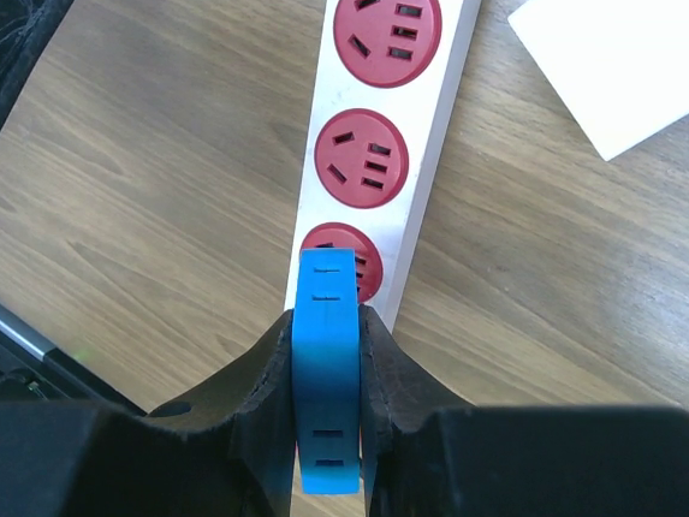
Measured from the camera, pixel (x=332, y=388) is 114 millimeters away.
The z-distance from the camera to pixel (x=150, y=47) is 227 millimeters.
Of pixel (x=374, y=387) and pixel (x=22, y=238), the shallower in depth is pixel (x=374, y=387).
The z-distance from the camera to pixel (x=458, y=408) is 35 millimeters.
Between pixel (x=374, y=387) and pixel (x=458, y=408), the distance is 53 millimeters.
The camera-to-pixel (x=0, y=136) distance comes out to 298 millimeters.
